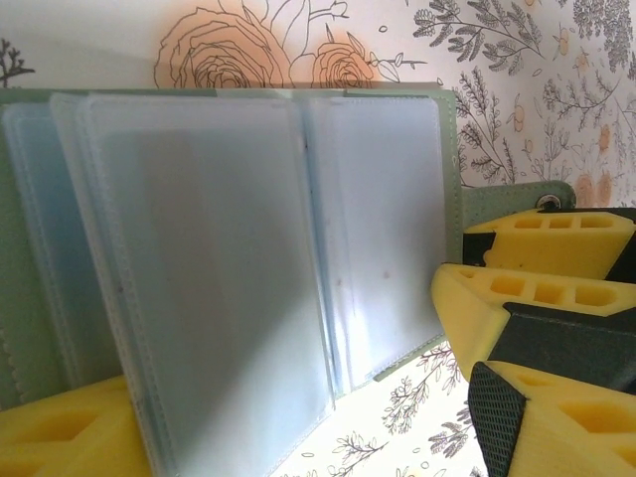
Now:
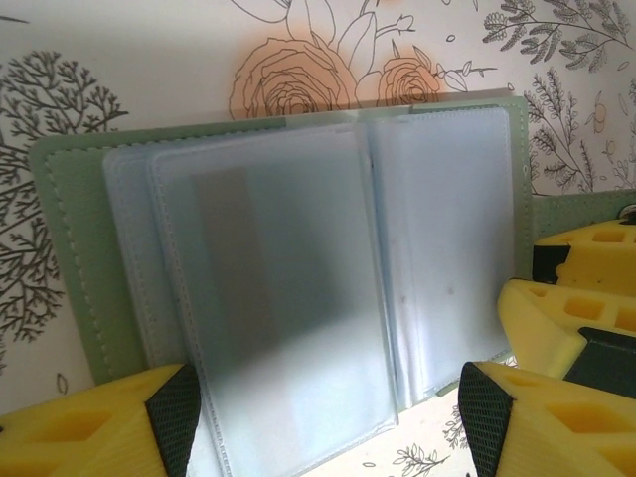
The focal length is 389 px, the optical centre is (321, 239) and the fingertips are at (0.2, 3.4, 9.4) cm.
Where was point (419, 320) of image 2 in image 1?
[356, 303]
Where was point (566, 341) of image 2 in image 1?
[493, 316]
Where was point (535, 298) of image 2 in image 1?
[464, 280]
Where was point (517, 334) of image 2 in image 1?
[449, 315]
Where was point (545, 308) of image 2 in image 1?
[473, 288]
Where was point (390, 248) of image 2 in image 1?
[325, 230]
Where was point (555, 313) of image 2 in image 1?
[482, 292]
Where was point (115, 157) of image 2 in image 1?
[19, 112]
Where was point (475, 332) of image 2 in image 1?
[410, 315]
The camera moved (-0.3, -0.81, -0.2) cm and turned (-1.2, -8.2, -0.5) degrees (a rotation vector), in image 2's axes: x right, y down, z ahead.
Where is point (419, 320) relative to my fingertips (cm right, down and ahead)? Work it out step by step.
Match in image 1: (356, 303)
Lens distortion: small
With the camera's turn undone = (356, 303) rotated by (1.2, 8.2, 0.5) degrees = (412, 297)
Shift in y = 297 - 320 = -23 px
Pixels from centre = 297 - 239 = 58 px
Depth = (focal length * move down - pixels from centre * move ahead) / shift = (389 * (-0.81) - 58 * (-0.2)) / (-23) = (-315.09 - (-11.6)) / (-23) = -303.49 / (-23) = 13.2 cm
Right of the camera = (x - centre x) * depth / focal length = (419 - 321) * 13.2 / 389 = 3.3 cm
Down from the camera = (y - centre y) * depth / focal length = (320 - 239) * 13.2 / 389 = 2.7 cm
From the fingertips = (right, down, depth) - fingertips = (3.3, 2.7, 13.2) - (0.2, 3.4, 9.4) = (3.1, -0.7, 3.8) cm
Is that point where the fingertips would close? no
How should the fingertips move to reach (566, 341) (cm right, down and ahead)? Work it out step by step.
Match in image 1: (493, 316)
Lens distortion: small
With the camera's turn undone = (493, 316) rotated by (1.2, 8.2, 0.5) degrees = (563, 315)
Shift in y = 315 - 341 = -26 px
Pixels from centre = 315 - 239 = 76 px
Depth = (focal length * move down - pixels from centre * move ahead) / shift = (389 * (-0.81) - 76 * (-0.2)) / (-26) = (-315.09 - (-15.2)) / (-26) = -299.89 / (-26) = 11.5 cm
Right of the camera: about 7.4 cm
Down from the camera: about 3.1 cm
From the fingertips = (right, down, depth) - fingertips = (7.4, 3.1, 11.5) - (0.2, 3.4, 9.4) = (7.2, -0.3, 2.1) cm
Is that point where the fingertips would close? no
